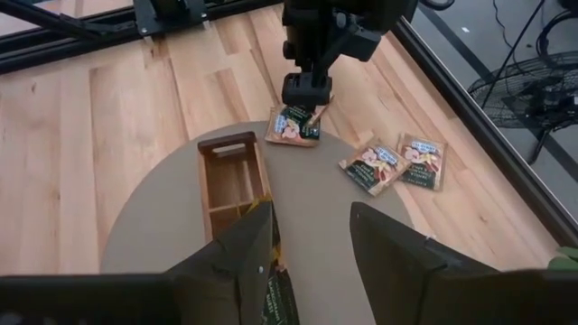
Distance from the end of the fingers to the small tan-and-yellow tea packet seen at (290, 131), please. Answer in mm. Number only. -> 317
how far the wooden tray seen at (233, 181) from gripper fingers
Answer in mm. Number only. -> 285
is the gripper right of the copper tea packet seen at (376, 166)
(yes/no) -> No
Along the approach vector, what's the offset from the TCP to the copper tea packet seen at (376, 166), in mm? Number only. -> 268
